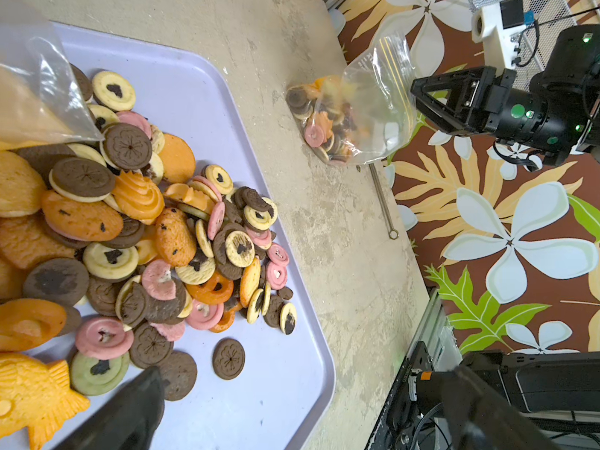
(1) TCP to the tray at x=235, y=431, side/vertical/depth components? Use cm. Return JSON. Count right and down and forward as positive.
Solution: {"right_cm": -5.8, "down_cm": 16.6, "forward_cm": 7.7}
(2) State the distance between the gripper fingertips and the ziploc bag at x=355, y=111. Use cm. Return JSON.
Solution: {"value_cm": 39.5}
